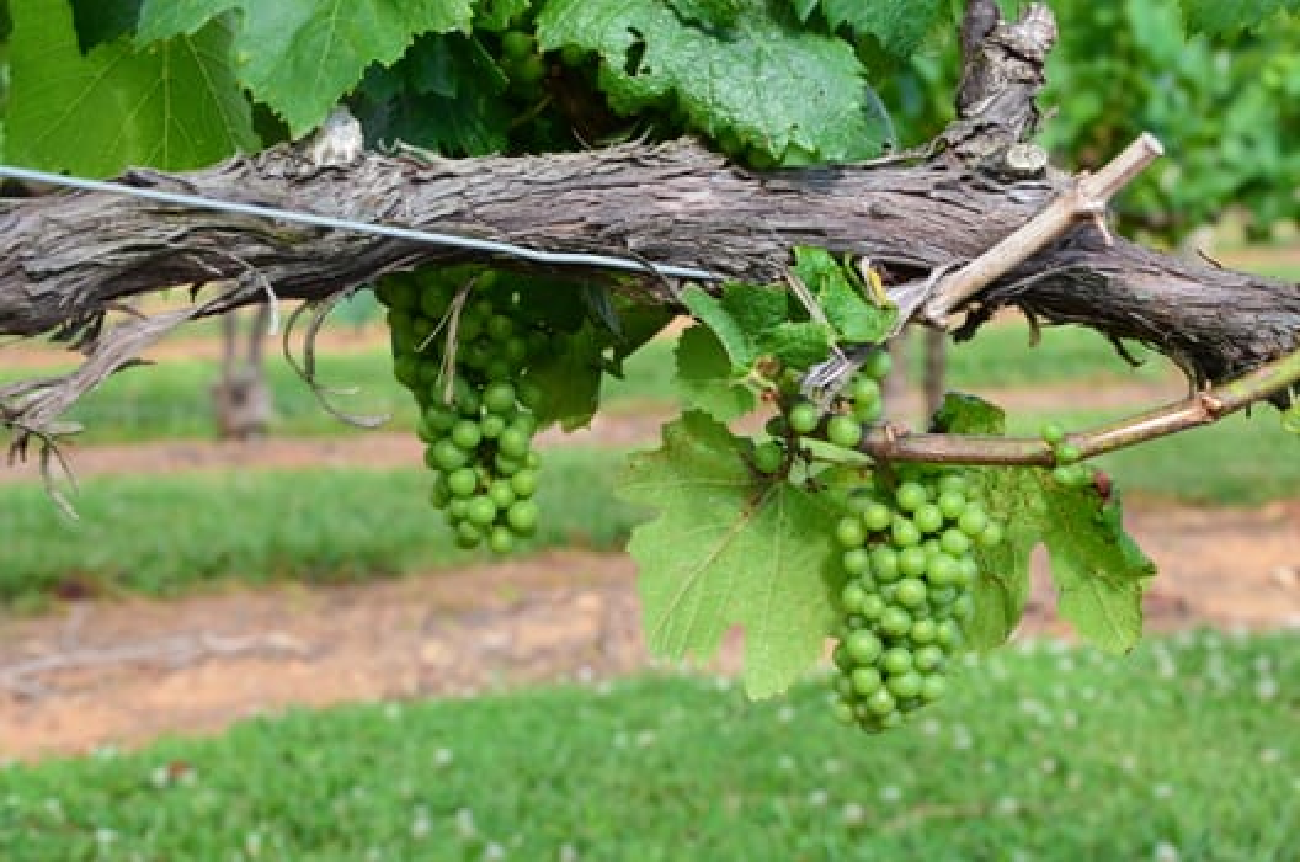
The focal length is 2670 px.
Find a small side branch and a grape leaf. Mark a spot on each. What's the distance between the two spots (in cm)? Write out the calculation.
Small side branch: at (1045, 227), depth ~ 100.4 cm
Grape leaf: at (730, 555), depth ~ 108.3 cm
Difference across the image ~ 17.2 cm
Depth difference = 108.3 - 100.4 = 7.9 cm
Straight-line distance = sqrt(difference across the image**2 + depth difference**2) = sqrt(17.2**2 + 7.9**2) = 18.9 cm
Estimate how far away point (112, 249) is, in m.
0.945
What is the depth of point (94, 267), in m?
0.944
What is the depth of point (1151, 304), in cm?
103.5
